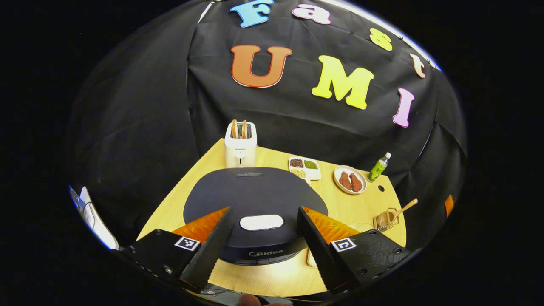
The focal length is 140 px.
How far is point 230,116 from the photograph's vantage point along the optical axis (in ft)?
2.231

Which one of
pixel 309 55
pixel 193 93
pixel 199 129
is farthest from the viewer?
pixel 199 129

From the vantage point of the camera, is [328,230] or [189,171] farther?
[189,171]

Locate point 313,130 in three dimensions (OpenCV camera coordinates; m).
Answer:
(0.225, -0.155, 0.692)

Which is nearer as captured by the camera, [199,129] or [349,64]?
[349,64]

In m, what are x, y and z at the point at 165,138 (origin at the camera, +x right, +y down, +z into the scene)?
(-0.606, -0.109, 0.587)

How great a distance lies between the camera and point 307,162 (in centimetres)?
63.1

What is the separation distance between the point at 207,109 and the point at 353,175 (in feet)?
2.875

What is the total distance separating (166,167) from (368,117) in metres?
1.252

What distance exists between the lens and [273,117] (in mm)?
669

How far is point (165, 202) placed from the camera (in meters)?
0.324

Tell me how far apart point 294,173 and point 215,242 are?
500 millimetres

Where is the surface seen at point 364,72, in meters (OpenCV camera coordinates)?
(0.473, -0.486, 0.435)

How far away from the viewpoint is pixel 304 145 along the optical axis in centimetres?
75.6

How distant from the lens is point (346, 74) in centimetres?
47.4

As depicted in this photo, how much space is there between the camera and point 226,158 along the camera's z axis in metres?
0.482

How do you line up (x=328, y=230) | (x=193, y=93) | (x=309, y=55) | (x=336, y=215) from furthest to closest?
(x=193, y=93), (x=309, y=55), (x=336, y=215), (x=328, y=230)

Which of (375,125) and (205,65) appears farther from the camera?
(375,125)

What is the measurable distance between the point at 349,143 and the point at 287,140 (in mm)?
379

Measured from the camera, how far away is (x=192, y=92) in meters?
0.591

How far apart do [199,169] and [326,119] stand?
660mm

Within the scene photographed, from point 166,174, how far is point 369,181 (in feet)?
3.961

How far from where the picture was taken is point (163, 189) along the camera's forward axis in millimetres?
679
